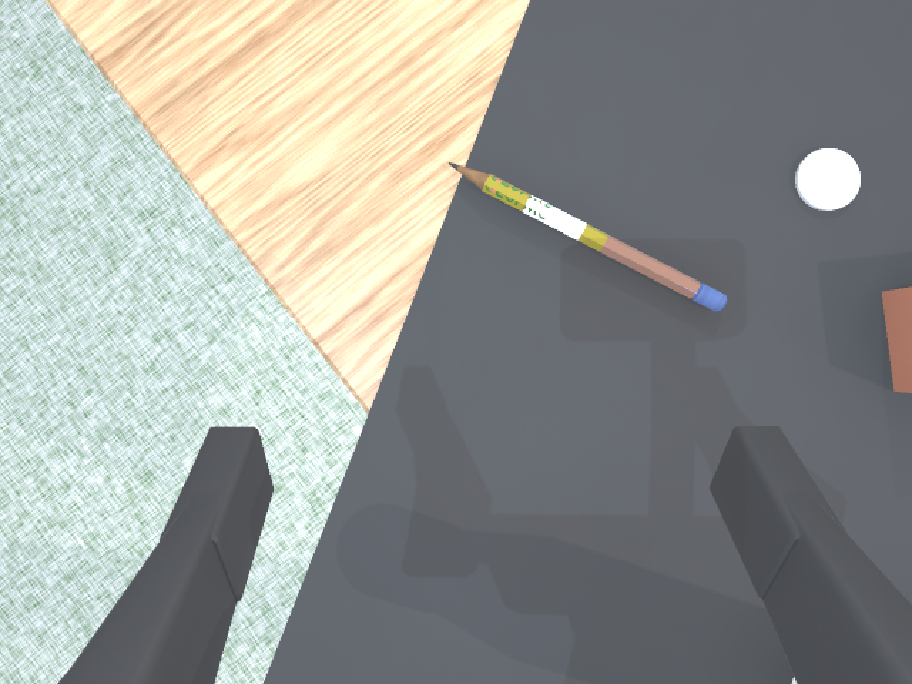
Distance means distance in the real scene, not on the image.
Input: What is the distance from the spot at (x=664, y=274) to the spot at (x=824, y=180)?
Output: roughly 7.0cm
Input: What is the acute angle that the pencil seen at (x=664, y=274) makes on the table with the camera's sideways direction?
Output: roughly 28°
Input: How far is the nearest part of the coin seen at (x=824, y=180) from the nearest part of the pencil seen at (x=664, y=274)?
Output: roughly 4.7cm
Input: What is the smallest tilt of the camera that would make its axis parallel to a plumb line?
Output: roughly 2°
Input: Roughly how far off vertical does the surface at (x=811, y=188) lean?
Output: roughly 90°
